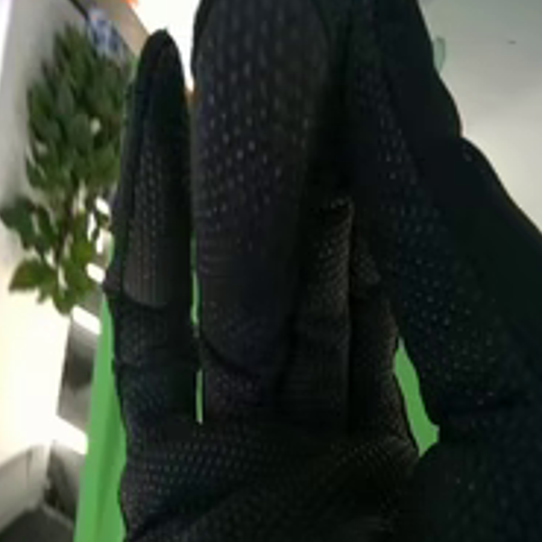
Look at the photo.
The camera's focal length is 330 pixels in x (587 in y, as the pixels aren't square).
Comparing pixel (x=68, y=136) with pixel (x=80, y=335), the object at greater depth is pixel (x=80, y=335).
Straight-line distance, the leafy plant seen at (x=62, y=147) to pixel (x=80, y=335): 1.53 m.
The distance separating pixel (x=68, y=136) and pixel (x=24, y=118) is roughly 0.33 m.
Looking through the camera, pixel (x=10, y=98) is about 2.36 m away.
